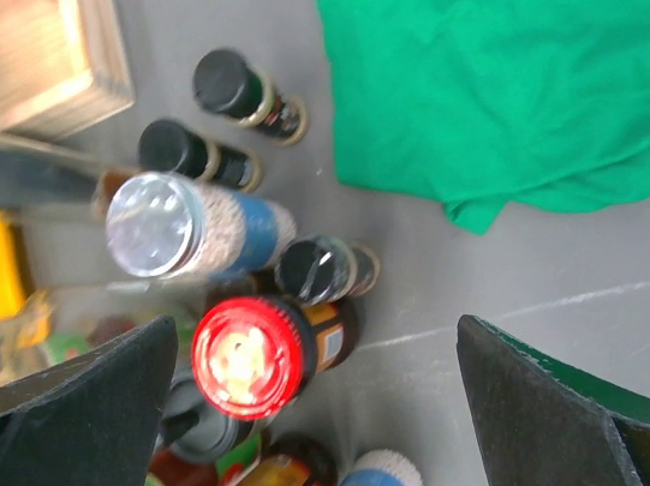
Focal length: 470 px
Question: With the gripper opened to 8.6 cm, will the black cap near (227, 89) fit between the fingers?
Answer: yes

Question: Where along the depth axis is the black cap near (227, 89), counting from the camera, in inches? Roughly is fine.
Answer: 11 in

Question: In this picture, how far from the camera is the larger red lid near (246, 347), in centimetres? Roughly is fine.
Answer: 25 cm

